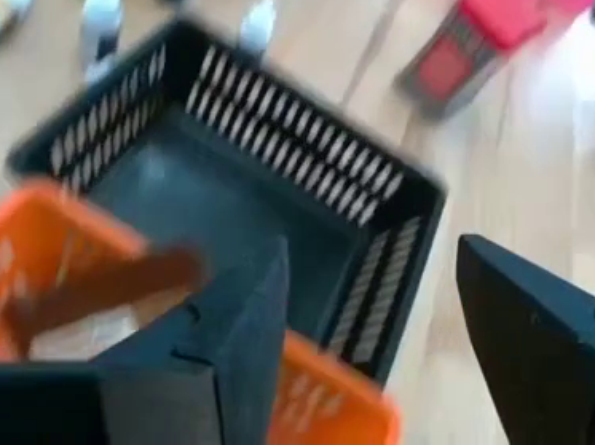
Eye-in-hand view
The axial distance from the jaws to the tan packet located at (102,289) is 44 millimeters.
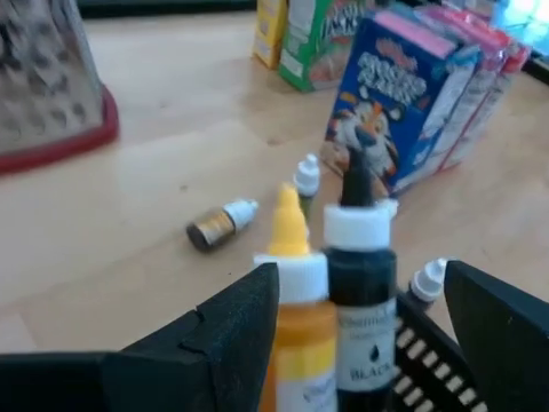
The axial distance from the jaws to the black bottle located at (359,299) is 22 millimeters.
